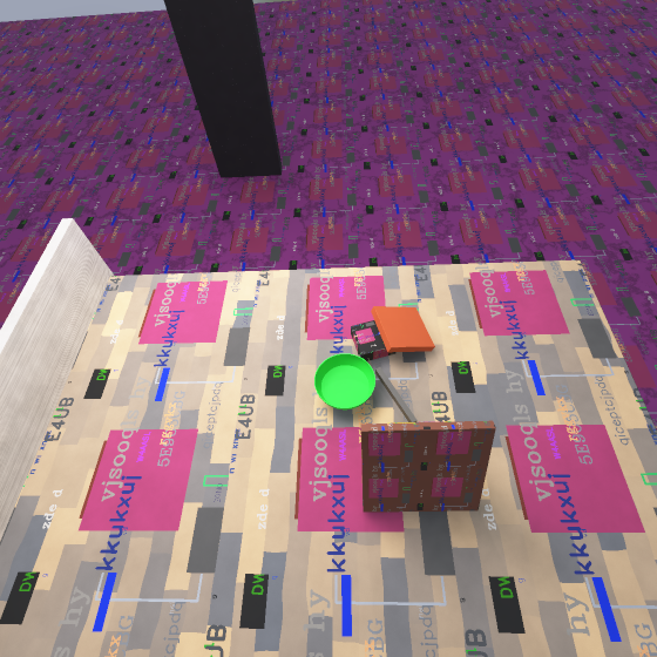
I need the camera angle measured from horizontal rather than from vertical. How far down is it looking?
55 deg
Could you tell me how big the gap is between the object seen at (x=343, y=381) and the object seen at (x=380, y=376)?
12 millimetres
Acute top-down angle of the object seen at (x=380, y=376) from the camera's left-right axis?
62 deg
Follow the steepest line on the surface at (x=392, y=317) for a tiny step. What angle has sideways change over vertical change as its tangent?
66 deg
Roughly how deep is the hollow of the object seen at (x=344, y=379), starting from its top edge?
23 millimetres
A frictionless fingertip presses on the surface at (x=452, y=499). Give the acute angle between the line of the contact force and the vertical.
67 deg
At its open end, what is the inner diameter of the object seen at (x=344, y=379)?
96 millimetres
